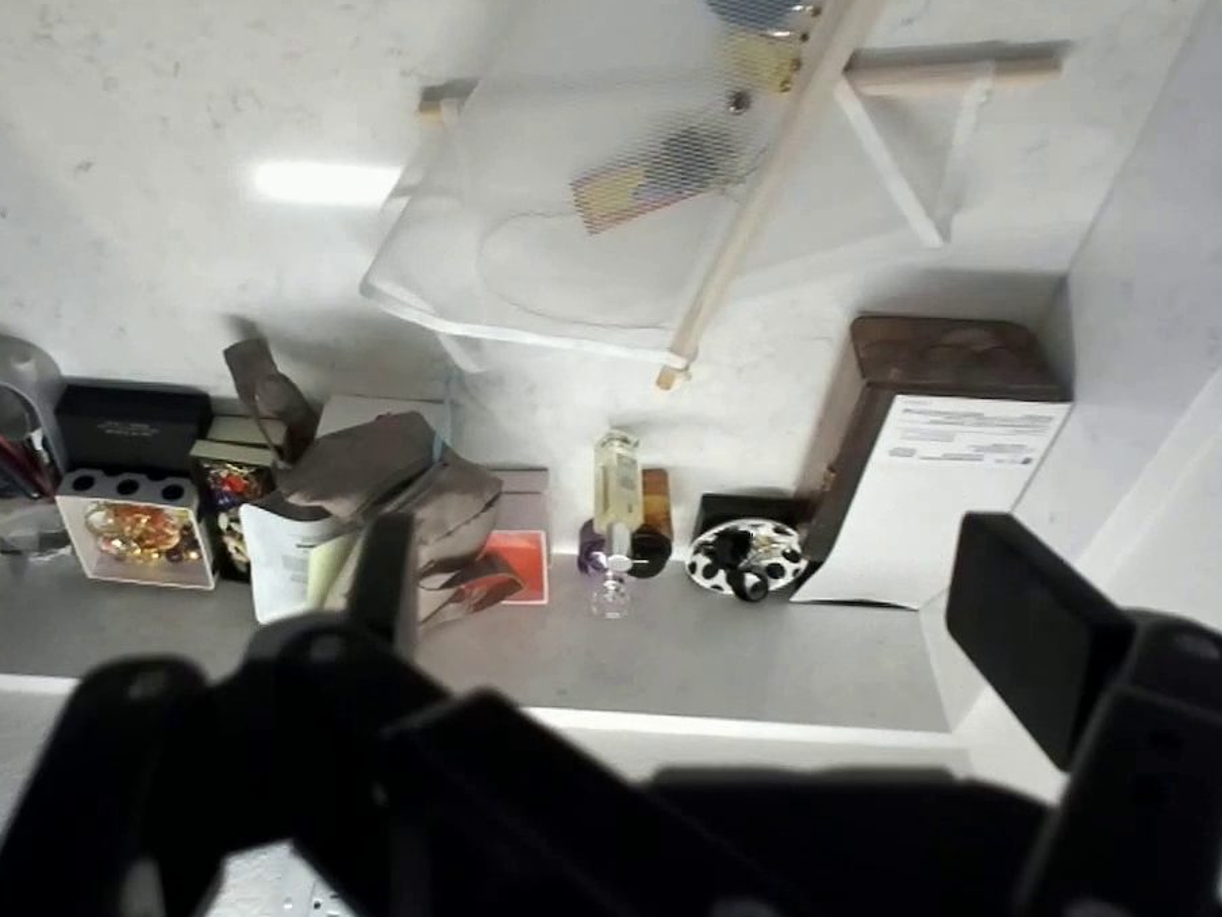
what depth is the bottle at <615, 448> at It's roughly 29.8 in from the lens.
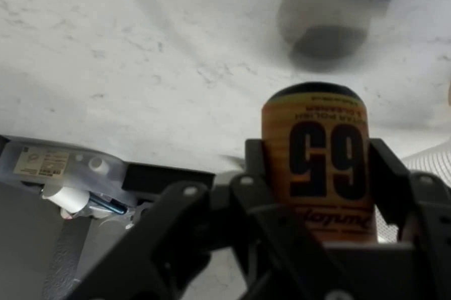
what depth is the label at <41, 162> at It's roughly 16.9 in from the lens.
